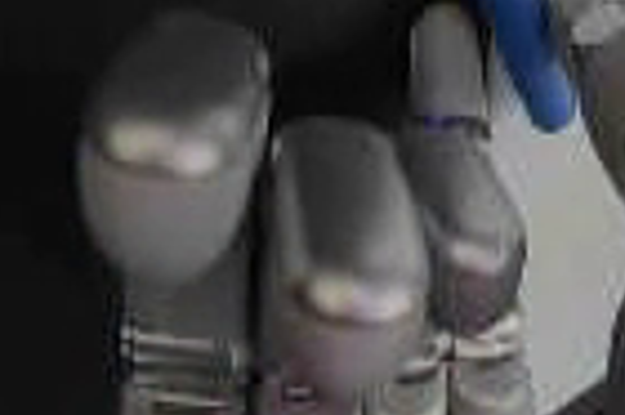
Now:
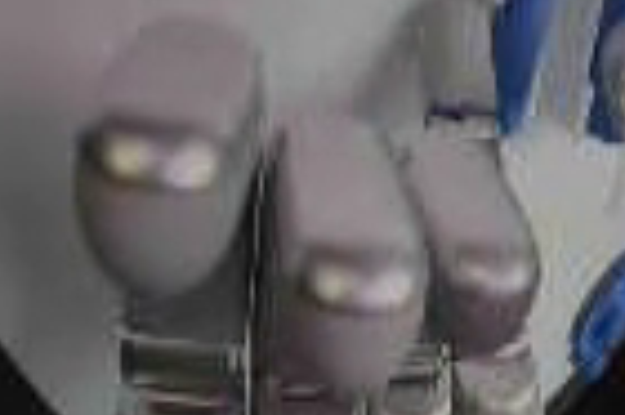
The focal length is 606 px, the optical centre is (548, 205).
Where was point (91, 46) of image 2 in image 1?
out of view
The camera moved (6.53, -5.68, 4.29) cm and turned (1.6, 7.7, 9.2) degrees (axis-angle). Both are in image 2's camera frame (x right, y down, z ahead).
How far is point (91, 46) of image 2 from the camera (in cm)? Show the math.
Same point in image 1: out of view, so can't triangulate
Estimated depth ≈ 7.9 cm
